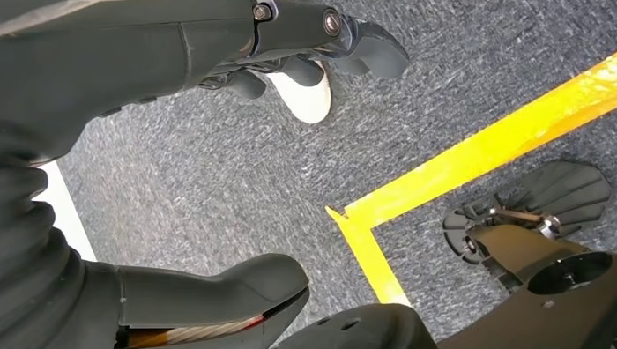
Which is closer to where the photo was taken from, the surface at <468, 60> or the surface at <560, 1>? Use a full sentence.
Looking at the surface at <468, 60> and the surface at <560, 1>, the camera sits closer to the surface at <560, 1>.
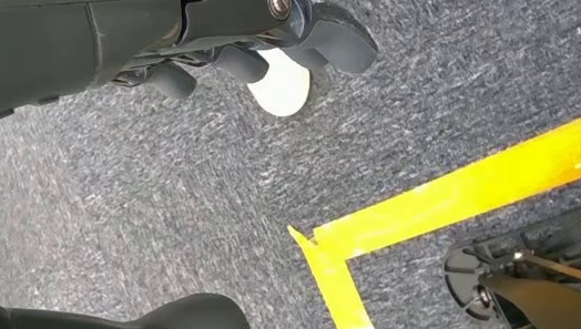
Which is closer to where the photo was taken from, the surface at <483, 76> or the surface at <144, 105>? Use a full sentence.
Looking at the surface at <483, 76> and the surface at <144, 105>, the camera sits closer to the surface at <483, 76>.
